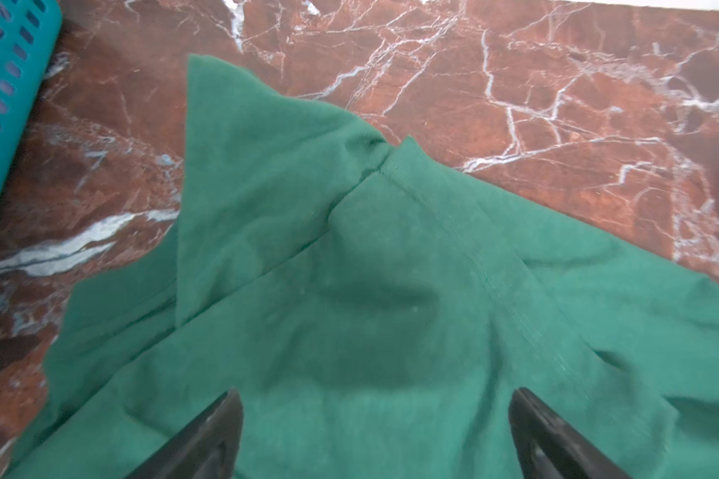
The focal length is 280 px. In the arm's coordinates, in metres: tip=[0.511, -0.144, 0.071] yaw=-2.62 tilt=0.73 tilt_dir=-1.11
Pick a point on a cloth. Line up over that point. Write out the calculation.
Cloth: at (352, 284)
Spot straight below the gripper: (369, 380)
Error right in the image: about -0.010 m
Error up in the image: about 0.047 m
Image right, in the arm's axes = (cos(yaw), sin(yaw)) = (cos(-2.62), sin(-2.62)) = (-0.867, -0.498)
Image up, in the arm's axes = (-sin(yaw), cos(yaw)) = (0.498, -0.867)
Move = error right * image right + error up * image up = -0.010 * (-0.867, -0.498) + 0.047 * (0.498, -0.867) = (0.032, -0.036) m
Target = tip + move = (0.511, -0.144) + (0.032, -0.036) = (0.543, -0.180) m
Distance to move = sqrt(0.032^2 + (-0.036)^2) = 0.048 m
Lined up to begin with (within 0.02 m)? 0.048 >= 0.02, so no
